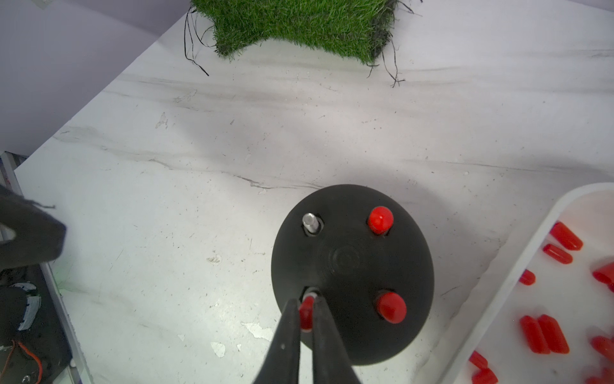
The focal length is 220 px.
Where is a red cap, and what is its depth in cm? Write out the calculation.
Pixel: (391, 306)
Edge pixels: (382, 317), (401, 297)
Size in the image = sqrt((401 - 382)^2 + (317 - 297)^2) = 28 px
Real size: about 1.2 cm
Depth = focal length * real size / size in the image = 220 * 1.2 / 28 = 9.4 cm
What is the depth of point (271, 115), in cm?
31.2
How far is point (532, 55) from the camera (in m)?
0.27
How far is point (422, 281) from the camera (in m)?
0.12
